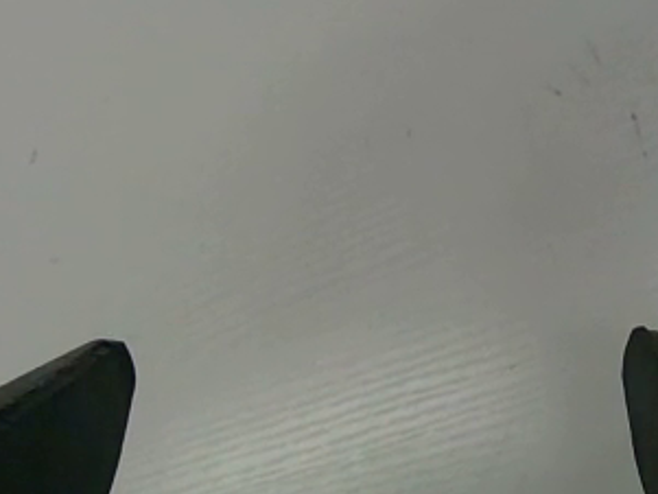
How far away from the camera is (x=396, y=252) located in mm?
327

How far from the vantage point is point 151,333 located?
0.366 m

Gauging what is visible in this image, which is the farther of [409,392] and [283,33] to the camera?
[283,33]

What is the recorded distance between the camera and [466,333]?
1.024ft

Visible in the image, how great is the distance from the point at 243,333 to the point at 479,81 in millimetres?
135

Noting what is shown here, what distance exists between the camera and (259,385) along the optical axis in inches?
13.50

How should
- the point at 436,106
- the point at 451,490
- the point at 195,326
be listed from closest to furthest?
the point at 451,490, the point at 436,106, the point at 195,326

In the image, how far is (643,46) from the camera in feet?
0.982

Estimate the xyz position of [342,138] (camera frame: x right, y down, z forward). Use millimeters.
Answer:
(6, -43, 343)

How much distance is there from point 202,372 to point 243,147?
9.3 cm

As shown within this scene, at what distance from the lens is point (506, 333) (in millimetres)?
306

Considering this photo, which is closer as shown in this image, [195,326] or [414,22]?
[414,22]

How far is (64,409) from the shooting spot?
0.124m

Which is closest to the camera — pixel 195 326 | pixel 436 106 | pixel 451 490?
pixel 451 490

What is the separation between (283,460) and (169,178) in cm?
12.7

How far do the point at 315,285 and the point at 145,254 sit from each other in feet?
0.264

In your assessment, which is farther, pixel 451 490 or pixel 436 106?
pixel 436 106

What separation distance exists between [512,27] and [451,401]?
0.141 metres

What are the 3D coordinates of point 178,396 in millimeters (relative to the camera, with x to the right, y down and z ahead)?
(-60, 61, 357)

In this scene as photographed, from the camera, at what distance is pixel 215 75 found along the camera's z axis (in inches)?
14.59

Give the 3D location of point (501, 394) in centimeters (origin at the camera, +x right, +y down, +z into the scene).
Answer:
(6.2, 5.2, 30.4)

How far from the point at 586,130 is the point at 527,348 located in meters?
0.081

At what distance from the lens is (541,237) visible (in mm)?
306
